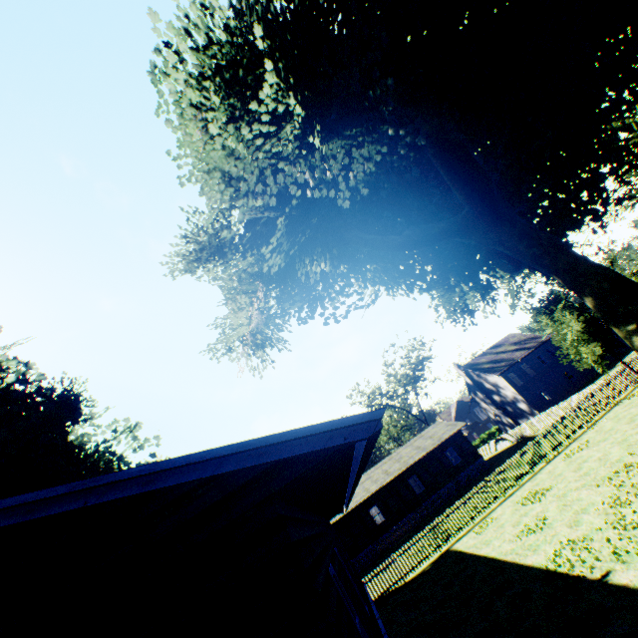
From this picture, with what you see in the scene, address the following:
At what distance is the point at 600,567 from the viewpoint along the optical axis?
24.7 ft

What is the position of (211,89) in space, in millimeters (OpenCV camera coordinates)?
(-4527, -9707, 13477)

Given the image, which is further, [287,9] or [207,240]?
[207,240]

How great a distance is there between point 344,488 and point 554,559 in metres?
6.90

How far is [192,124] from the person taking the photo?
47.9 feet

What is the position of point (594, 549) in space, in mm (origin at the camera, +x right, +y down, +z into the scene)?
(7142, 5980, 8266)

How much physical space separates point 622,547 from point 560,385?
140 ft

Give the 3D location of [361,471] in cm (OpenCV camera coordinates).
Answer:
(69, 247, 519)

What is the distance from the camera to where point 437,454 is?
34031 mm

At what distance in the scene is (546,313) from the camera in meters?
22.6

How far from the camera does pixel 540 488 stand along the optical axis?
51.3 ft

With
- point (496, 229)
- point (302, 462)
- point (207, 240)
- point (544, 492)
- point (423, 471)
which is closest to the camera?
point (302, 462)

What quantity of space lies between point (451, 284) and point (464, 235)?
6.95 metres

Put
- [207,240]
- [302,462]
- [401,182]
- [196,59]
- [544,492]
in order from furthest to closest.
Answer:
[401,182] → [207,240] → [544,492] → [196,59] → [302,462]

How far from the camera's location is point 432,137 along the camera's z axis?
1580cm

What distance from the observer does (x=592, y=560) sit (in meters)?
7.98

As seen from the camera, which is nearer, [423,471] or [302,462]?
[302,462]

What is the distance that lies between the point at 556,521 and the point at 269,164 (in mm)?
18709

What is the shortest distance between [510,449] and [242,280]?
108 feet

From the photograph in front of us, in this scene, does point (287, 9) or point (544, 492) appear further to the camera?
point (287, 9)

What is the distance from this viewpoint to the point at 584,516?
10.2m

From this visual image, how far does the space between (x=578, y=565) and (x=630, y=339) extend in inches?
540

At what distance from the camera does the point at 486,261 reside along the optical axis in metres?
26.0
